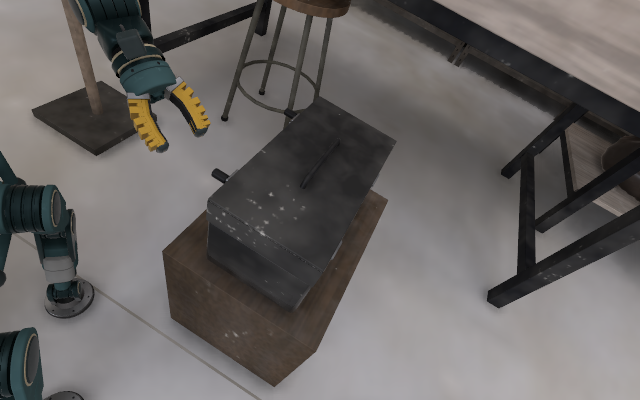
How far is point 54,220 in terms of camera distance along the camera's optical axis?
1.661 feet

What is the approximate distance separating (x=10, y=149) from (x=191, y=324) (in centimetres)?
79.9

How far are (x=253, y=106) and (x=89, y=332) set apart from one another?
1.035 metres

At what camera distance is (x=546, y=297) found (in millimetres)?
1289

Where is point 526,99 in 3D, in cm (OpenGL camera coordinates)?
(159.5, 77.6, -250.2)

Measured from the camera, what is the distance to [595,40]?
23.29 inches

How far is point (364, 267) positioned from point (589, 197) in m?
1.013

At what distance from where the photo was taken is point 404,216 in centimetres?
132.2

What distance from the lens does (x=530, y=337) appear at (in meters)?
1.147

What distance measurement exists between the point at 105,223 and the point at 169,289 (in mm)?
405

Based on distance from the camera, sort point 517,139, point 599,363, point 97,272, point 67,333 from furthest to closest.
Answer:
point 517,139 > point 599,363 > point 97,272 > point 67,333

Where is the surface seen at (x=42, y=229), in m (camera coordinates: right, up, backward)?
(-0.430, -0.046, -0.502)

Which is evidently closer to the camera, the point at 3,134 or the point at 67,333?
the point at 67,333

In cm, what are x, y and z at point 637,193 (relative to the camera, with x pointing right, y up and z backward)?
(143.2, 2.9, -146.1)

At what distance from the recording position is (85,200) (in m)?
0.957

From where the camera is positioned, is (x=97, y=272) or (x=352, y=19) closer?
(x=97, y=272)

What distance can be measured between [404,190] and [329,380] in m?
0.838

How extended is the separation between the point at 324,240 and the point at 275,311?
7.42 inches

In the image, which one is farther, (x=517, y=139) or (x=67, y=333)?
(x=517, y=139)

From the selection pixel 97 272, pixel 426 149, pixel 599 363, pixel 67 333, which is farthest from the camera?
pixel 426 149

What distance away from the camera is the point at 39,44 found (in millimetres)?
1284

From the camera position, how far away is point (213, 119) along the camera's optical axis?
132.6 centimetres

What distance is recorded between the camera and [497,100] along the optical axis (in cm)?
232.1
